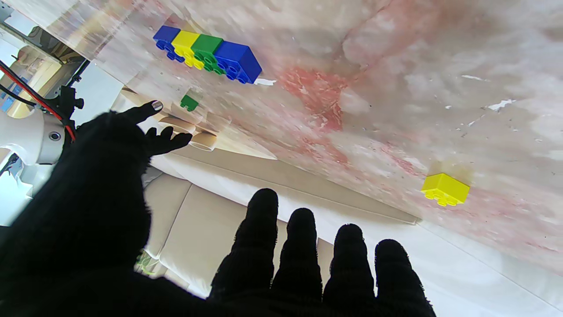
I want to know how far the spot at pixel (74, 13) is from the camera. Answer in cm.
roughly 35.3 centimetres
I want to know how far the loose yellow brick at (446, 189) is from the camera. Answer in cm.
roughly 24.7 centimetres
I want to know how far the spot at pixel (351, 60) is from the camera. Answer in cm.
roughly 16.9 centimetres
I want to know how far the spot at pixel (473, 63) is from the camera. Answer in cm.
roughly 12.5 centimetres
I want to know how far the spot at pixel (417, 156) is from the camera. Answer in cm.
roughly 24.3 centimetres
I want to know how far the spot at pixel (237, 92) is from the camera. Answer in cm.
roughly 32.2 centimetres
